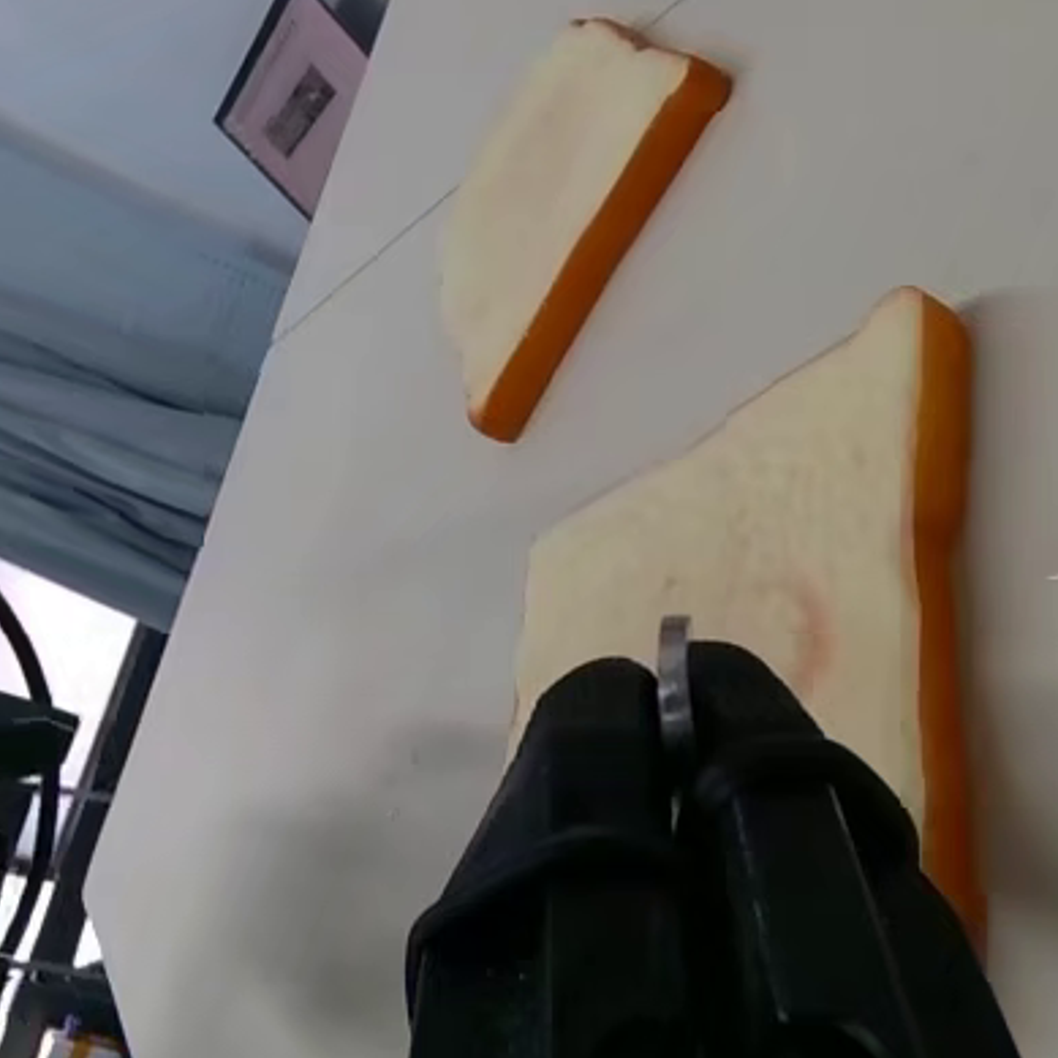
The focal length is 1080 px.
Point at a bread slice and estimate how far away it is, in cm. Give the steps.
Pixel: (572, 169)
Edges: (460, 357), (651, 47)
Apparent size = sqrt((651 - 460)^2 + (357 - 47)^2) = 364 px
True size: about 10.5 cm
Distance = focal length * true size / apparent size = 1080 * 10.5 / 364 = 31.2 cm
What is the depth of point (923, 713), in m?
0.140
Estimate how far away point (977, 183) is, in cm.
17.8
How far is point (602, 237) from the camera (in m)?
0.288
